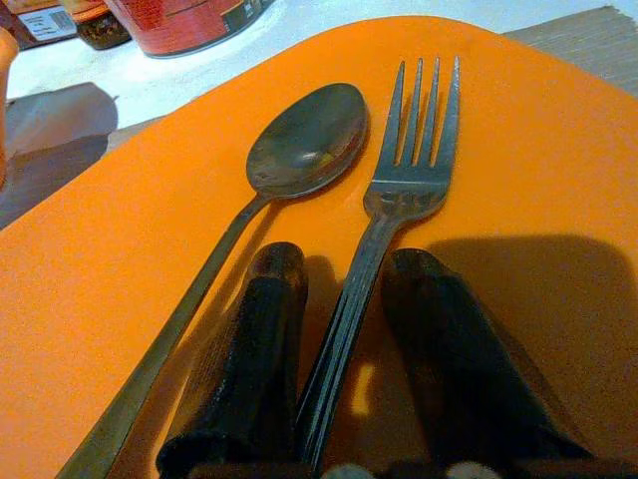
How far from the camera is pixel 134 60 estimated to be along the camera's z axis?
30.4 cm

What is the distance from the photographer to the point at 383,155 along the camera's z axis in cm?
13.1

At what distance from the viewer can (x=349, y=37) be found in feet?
0.591

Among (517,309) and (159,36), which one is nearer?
(517,309)

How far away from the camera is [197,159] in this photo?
0.526 feet

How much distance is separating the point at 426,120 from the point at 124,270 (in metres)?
0.113

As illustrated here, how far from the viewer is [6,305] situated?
13.7cm

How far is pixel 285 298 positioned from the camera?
3.11 inches

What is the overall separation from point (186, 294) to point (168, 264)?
18 mm

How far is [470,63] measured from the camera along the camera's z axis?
0.153 m

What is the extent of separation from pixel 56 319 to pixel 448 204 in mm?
127

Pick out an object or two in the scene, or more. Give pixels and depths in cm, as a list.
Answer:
- fork (383, 220): 11.5 cm
- spoon (268, 189): 13.4 cm

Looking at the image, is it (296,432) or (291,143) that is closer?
(296,432)

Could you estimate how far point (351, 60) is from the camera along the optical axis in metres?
0.169

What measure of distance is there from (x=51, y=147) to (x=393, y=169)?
213mm

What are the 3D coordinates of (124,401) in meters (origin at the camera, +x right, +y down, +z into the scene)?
(-0.047, 0.040, 0.097)

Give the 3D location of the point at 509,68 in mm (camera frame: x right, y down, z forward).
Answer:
(70, -62, 148)

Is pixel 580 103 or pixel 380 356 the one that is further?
pixel 580 103
